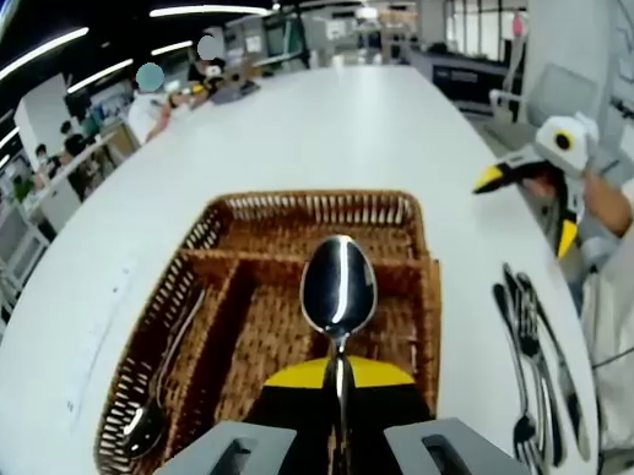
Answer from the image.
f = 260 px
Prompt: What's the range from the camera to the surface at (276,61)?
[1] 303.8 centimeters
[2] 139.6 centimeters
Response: 2

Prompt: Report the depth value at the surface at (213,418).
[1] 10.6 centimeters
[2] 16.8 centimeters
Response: 2

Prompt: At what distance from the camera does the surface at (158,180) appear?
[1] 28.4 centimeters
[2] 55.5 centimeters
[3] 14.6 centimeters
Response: 2

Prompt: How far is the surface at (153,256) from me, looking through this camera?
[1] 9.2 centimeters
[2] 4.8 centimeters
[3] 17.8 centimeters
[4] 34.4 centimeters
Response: 4

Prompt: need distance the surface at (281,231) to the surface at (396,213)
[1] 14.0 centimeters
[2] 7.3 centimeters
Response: 1

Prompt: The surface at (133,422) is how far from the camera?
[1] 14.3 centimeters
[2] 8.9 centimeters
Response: 1

